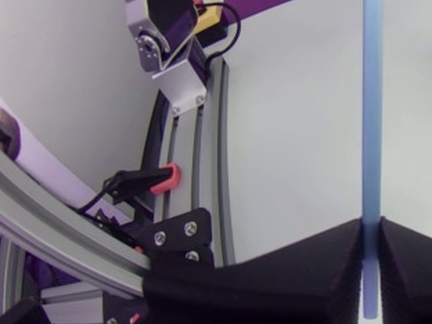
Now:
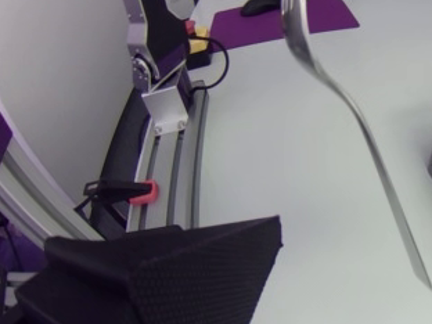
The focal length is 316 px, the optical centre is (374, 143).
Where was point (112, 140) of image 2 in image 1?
[147, 139]
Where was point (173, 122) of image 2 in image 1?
[191, 99]
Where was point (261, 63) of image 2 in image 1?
[280, 24]
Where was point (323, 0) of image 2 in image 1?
out of view
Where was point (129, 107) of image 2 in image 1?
[160, 104]
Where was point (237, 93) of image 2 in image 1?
[258, 59]
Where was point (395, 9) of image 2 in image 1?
out of view
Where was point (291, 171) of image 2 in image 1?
[326, 129]
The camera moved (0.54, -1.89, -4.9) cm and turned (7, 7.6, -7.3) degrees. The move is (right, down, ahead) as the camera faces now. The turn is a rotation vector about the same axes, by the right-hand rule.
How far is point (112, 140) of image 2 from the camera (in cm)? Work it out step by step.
Match in image 1: (147, 139)
Lens distortion: too large to triangulate
Estimated depth ≈ 149.0 cm
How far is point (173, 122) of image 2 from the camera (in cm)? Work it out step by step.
Match in image 1: (191, 99)
Lens distortion: too large to triangulate
Estimated depth ≈ 37.6 cm
